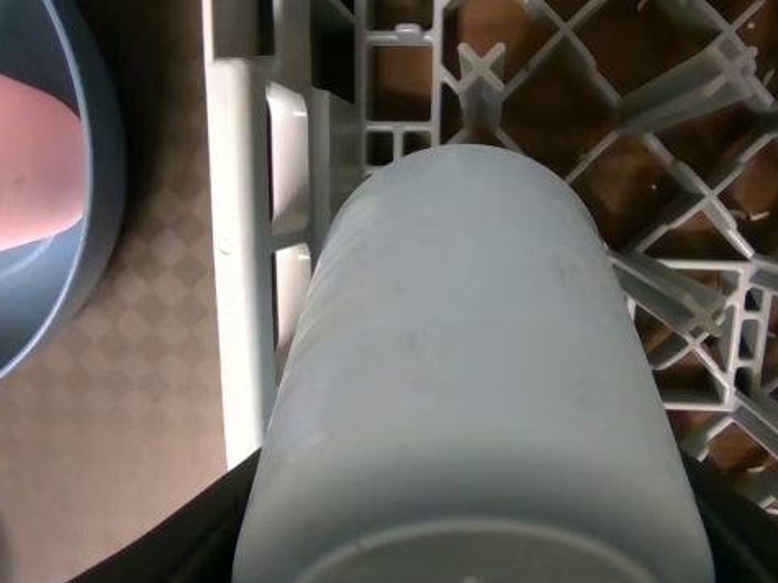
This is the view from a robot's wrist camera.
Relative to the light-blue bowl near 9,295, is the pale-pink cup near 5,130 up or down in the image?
up
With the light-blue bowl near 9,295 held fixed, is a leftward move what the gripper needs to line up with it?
yes
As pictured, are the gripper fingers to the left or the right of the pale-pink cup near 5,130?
right
